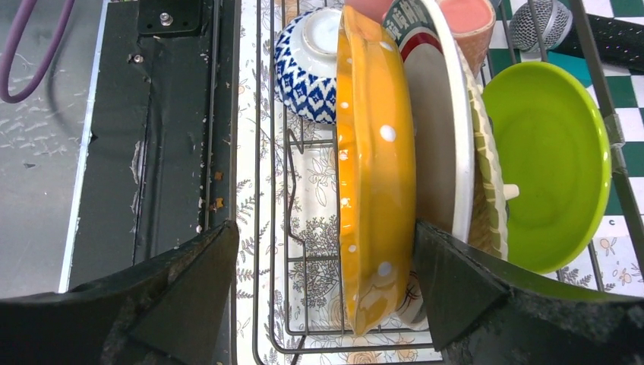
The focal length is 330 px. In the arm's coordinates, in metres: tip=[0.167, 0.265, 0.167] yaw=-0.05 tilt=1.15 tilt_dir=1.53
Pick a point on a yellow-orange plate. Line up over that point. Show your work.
Yellow-orange plate: pixel (377, 163)
Going straight down, the gripper lands at: (329, 253)
Offset right in the picture ~ 0.021 m
Offset up in the picture ~ 0.018 m
Picture right, in the arm's axes = (cos(yaw), sin(yaw)) = (cos(-0.05), sin(-0.05)) = (0.999, -0.050)
Picture up, in the arm's axes = (-sin(yaw), cos(yaw)) = (0.050, 0.999)
Move = offset right * picture right + offset up * picture up = 0.021 * (0.999, -0.050) + 0.018 * (0.050, 0.999) = (0.022, 0.017) m
Target = tip + move = (0.167, 0.265) + (0.022, 0.017) = (0.189, 0.282) m
Length of the move = sqrt(0.022**2 + 0.017**2) = 0.028 m
Lined up already (within 0.02 m)? 0.028 >= 0.02, so no
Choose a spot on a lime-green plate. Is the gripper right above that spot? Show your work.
Lime-green plate: pixel (550, 137)
Going straight down, the gripper lands at: (329, 253)
Offset right in the picture ~ 0.143 m
Offset up in the picture ~ 0.063 m
Picture right, in the arm's axes = (cos(yaw), sin(yaw)) = (cos(-0.05), sin(-0.05)) = (0.999, -0.050)
Picture up, in the arm's axes = (-sin(yaw), cos(yaw)) = (0.050, 0.999)
Move = offset right * picture right + offset up * picture up = 0.143 * (0.999, -0.050) + 0.063 * (0.050, 0.999) = (0.146, 0.056) m
Target = tip + move = (0.167, 0.265) + (0.146, 0.056) = (0.313, 0.321) m
Length of the move = sqrt(0.146**2 + 0.056**2) = 0.156 m
Lined up (within 0.02 m)? 0.156 >= 0.02, so no
